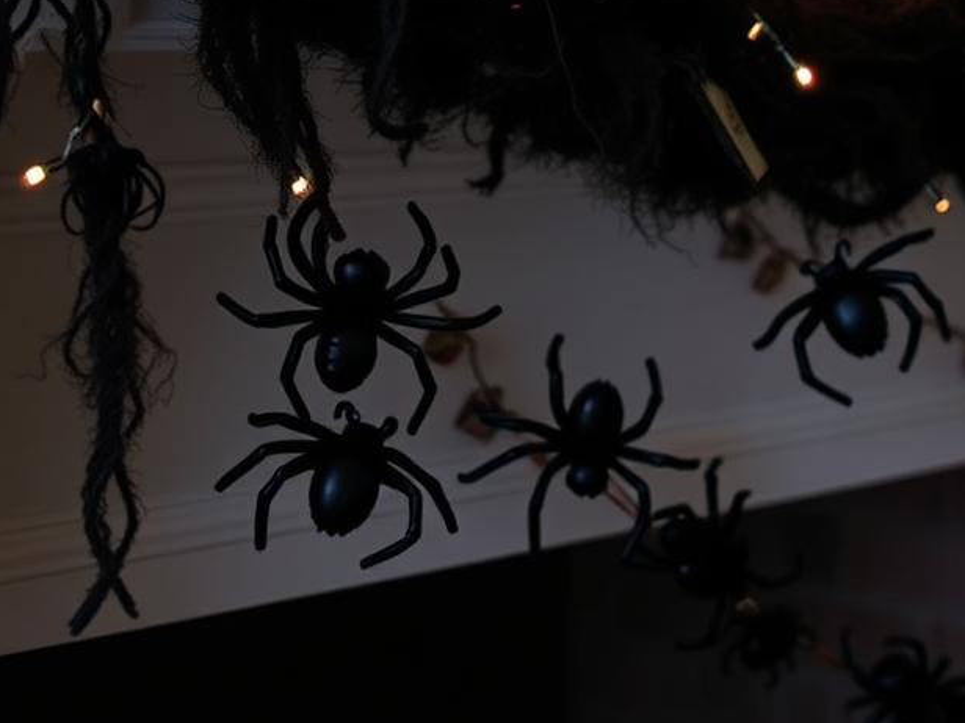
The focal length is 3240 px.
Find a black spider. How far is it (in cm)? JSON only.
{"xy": [354, 307], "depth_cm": 117.3}
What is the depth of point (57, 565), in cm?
123.9
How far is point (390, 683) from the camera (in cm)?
176.1
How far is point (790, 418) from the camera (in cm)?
149.4
